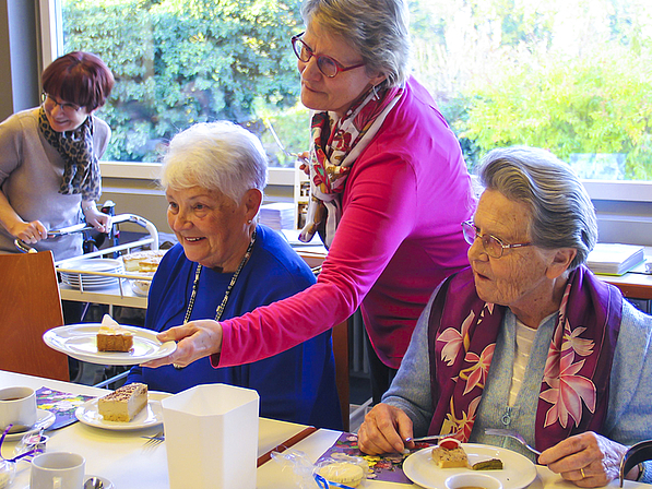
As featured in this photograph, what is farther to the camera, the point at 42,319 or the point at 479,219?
the point at 42,319

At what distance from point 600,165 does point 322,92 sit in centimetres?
225

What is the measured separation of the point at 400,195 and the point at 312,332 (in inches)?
13.8

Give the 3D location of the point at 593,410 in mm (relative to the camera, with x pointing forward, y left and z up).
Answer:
(1298, -526, -328)

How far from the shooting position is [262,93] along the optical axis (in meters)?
4.18

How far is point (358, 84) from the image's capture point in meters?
1.53

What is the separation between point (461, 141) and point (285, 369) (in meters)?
2.32

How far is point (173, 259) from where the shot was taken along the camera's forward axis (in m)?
1.97

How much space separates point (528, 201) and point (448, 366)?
40cm

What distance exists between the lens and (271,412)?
1.59m

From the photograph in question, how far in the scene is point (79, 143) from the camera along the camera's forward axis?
126 inches

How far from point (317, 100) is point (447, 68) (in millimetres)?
2242

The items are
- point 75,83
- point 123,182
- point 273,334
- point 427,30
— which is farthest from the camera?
point 123,182

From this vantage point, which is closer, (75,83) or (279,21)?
(75,83)

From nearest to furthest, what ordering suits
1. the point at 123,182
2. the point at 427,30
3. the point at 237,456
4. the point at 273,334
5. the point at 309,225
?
the point at 237,456
the point at 273,334
the point at 309,225
the point at 427,30
the point at 123,182

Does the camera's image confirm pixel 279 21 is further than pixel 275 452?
Yes

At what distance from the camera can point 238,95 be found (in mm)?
4257

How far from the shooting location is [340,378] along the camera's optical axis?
5.71 ft

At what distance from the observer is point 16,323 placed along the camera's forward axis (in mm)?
2137

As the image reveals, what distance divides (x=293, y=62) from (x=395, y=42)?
2.71 m

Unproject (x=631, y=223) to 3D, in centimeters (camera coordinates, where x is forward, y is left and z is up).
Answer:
(324, -150, 10)

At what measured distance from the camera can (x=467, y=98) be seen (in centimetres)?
355

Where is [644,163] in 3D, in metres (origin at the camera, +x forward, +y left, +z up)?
(3.22, -1.56, 0.40)
